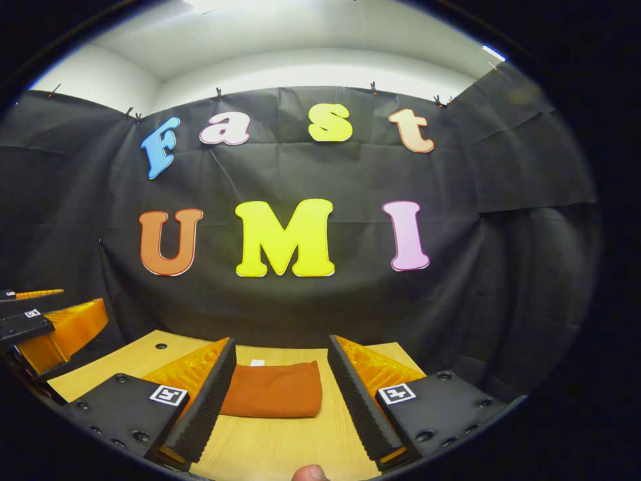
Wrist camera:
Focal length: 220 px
How far away from the viewer does the point at (330, 180) sit? -> roughly 31.3 in
How far away from the viewer does the point at (99, 260) sit? -> roughly 22.9 in
How far away from the viewer does the point at (126, 147) sit? -> roughly 23.8 in
